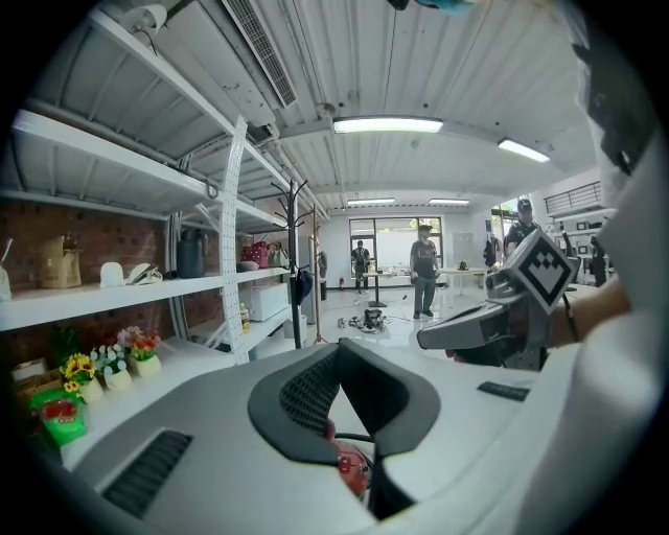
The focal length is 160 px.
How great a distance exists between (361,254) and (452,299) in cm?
280.6

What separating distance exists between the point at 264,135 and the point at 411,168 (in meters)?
2.76

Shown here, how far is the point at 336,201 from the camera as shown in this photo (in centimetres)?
455.9

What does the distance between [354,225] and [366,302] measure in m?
2.65

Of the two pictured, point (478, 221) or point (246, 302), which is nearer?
point (246, 302)

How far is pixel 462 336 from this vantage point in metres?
0.13

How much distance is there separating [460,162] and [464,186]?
4.088 feet

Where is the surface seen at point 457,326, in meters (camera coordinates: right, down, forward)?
(0.129, 0.065, 0.138)

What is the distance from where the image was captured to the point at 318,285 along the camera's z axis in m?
1.75

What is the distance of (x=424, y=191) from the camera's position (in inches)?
138.52

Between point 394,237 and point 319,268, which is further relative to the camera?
point 394,237

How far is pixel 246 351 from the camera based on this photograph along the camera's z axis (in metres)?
0.78

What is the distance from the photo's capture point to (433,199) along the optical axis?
11.665 ft

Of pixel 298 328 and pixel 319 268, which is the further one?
pixel 319 268

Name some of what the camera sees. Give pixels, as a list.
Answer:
- vacuum cleaner (352, 469)
- brick wall (158, 246)

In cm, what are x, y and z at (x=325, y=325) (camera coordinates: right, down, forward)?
(-19.0, 99.5, 252.3)

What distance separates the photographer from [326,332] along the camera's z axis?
2259 mm

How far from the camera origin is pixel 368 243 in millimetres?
5089
